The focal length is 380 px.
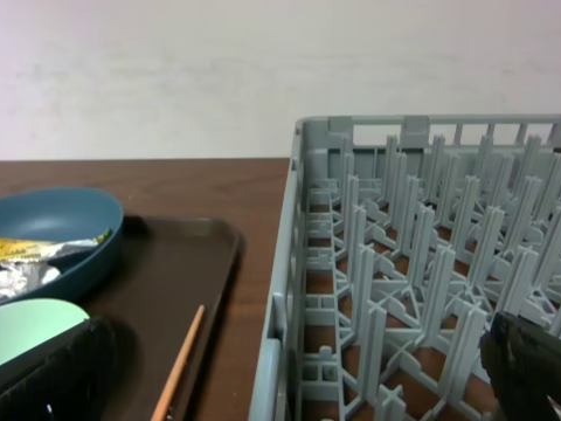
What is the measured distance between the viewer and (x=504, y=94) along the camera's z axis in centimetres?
54.4

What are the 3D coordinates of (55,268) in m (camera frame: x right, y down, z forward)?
(-0.210, 0.054, 0.359)

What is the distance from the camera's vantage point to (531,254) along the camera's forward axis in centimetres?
24.1

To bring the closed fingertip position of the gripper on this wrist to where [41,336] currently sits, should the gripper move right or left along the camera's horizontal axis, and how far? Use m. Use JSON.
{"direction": "left", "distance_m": 0.173}

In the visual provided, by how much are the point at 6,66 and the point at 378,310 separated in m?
0.658

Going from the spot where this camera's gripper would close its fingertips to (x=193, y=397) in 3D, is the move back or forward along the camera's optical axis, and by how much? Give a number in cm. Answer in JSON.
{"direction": "forward", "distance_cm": 17.2}

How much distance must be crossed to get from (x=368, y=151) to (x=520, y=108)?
0.838 ft

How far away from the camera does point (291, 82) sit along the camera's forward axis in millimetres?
560

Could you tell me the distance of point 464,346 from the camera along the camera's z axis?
0.216m

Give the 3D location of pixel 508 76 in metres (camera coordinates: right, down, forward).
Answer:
(0.330, -0.194, 0.532)

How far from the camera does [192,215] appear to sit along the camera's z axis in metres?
0.479

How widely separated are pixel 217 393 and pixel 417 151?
0.373 metres

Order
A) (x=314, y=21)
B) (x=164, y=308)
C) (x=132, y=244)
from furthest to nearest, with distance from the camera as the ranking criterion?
(x=314, y=21) → (x=132, y=244) → (x=164, y=308)

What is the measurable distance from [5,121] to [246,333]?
1.899 feet

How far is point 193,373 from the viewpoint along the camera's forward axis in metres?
0.277

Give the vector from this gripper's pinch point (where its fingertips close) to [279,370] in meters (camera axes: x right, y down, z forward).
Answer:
(-0.003, 0.040, 0.083)

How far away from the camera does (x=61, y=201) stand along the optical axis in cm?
42.2

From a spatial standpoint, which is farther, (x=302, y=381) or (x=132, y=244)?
(x=132, y=244)

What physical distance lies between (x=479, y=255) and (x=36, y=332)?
0.345 metres

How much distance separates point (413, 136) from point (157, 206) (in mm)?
344

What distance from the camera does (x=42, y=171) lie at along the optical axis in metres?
0.616

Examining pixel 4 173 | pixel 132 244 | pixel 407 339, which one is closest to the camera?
pixel 407 339

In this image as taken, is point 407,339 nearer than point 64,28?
Yes

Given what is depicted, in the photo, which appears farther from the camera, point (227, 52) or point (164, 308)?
point (227, 52)

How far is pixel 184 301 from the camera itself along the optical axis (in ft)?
1.147

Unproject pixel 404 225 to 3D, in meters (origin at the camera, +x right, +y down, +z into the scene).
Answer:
(0.120, 0.014, 0.362)

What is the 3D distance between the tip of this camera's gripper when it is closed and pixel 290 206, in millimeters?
198
